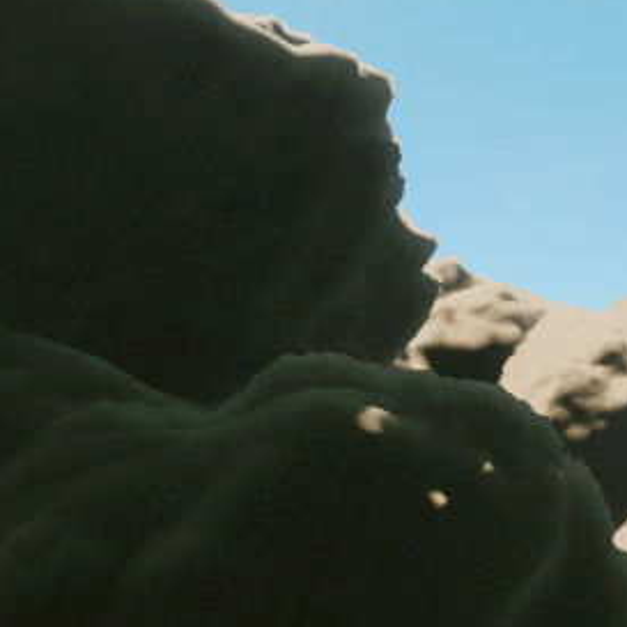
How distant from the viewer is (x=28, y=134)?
29.7 metres

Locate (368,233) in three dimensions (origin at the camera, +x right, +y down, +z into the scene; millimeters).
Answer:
(3214, -4364, 39679)

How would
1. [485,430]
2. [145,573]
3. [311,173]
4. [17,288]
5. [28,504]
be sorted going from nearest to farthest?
[145,573]
[28,504]
[485,430]
[17,288]
[311,173]

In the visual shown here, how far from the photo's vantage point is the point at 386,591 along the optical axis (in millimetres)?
12786

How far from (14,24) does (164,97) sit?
241 inches

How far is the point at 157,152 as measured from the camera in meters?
30.4

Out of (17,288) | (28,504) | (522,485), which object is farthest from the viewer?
(17,288)

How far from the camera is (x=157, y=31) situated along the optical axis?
31222 mm

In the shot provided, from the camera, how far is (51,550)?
45.4 feet

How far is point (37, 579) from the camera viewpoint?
13224 millimetres

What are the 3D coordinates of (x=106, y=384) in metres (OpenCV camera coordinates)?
(-6.03, 2.14, 23.47)

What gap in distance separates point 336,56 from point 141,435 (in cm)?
2628

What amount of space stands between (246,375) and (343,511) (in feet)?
55.0

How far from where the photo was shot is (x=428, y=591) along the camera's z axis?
511 inches

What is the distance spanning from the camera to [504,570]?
14.0 meters

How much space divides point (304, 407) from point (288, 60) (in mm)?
25132

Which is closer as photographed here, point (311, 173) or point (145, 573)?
point (145, 573)

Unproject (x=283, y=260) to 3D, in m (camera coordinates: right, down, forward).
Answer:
(-1.05, -2.28, 31.96)

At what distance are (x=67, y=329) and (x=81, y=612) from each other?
58.4ft

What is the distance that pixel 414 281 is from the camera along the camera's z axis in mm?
55116

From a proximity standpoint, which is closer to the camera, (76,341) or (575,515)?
(575,515)

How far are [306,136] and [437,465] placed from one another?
73.1 ft
